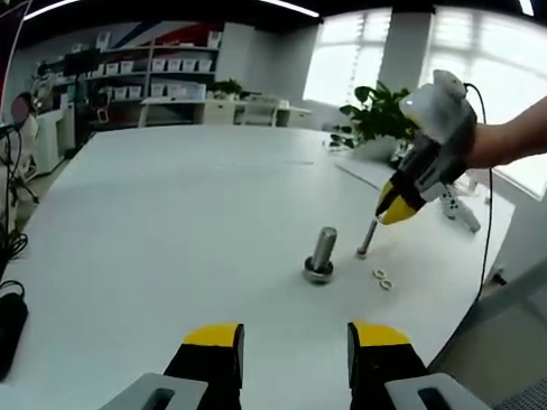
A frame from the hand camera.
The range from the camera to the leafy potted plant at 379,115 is 90 centimetres.
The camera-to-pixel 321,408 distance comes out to 13 centimetres.
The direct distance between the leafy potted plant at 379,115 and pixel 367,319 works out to 91 centimetres.
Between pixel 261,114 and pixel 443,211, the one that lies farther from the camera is pixel 261,114.
